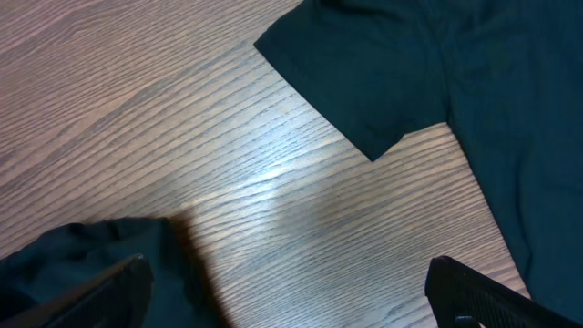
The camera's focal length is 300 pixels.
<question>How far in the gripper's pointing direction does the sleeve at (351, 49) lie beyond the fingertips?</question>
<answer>Around 21.8 cm to go.</answer>
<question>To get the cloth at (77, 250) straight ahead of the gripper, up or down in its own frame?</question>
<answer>In the tool frame, the vertical direction toward the cloth at (77, 250) is down.</answer>
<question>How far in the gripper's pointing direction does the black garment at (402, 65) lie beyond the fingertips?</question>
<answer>Around 21.0 cm to go.</answer>
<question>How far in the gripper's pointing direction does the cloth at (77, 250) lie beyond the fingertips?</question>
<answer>Around 13.7 cm to go.</answer>
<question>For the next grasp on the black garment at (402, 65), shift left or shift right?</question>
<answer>Looks like right.</answer>
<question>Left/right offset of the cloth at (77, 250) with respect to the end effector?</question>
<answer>It comes to 19.4 cm to the left.</answer>
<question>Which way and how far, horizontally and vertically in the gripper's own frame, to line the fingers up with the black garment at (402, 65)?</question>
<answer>Move 10.2 cm to the right and 4.1 cm up.</answer>
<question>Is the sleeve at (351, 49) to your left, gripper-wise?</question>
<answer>no</answer>
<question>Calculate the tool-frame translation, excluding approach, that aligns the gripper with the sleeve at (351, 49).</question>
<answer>The alignment correction needed for the sleeve at (351, 49) in the tool frame is 5.6 cm to the right and 5.3 cm up.</answer>
